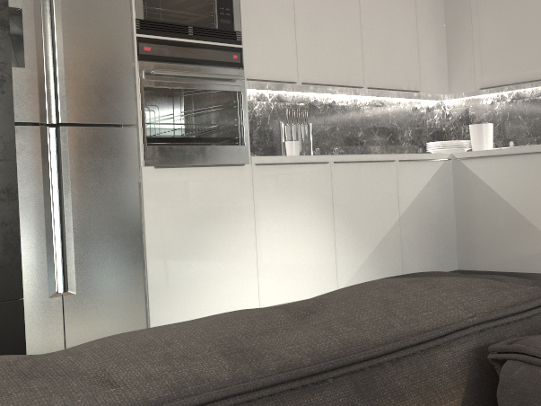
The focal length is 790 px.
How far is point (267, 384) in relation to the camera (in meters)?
0.60

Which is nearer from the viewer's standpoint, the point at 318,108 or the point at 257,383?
the point at 257,383

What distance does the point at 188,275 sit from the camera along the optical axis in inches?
164

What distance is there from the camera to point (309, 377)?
0.62 m

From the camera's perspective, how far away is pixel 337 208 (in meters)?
4.86

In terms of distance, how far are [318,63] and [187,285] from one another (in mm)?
1806

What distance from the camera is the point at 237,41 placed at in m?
4.41

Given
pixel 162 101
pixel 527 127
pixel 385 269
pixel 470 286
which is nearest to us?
pixel 470 286

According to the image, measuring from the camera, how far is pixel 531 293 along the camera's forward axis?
799 millimetres

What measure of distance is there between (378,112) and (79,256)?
9.62 feet

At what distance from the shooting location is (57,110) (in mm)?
3755

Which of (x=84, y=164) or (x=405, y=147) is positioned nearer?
(x=84, y=164)

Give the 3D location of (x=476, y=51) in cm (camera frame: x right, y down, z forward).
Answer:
(156, -114, 580)

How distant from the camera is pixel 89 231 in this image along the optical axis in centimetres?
382

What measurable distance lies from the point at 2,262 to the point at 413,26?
201 inches

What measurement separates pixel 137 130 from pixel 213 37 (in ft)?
2.33

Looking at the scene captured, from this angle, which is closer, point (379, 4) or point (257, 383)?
point (257, 383)

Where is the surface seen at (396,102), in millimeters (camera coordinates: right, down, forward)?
(987, -786, 6117)

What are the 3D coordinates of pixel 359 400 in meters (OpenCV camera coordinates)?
(0.07, 0.16, 0.62)

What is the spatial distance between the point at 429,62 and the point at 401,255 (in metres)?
1.59

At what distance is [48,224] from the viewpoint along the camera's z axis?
12.1 feet

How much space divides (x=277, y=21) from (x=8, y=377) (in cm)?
451

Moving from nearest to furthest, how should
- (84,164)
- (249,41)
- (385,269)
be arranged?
(84,164), (249,41), (385,269)
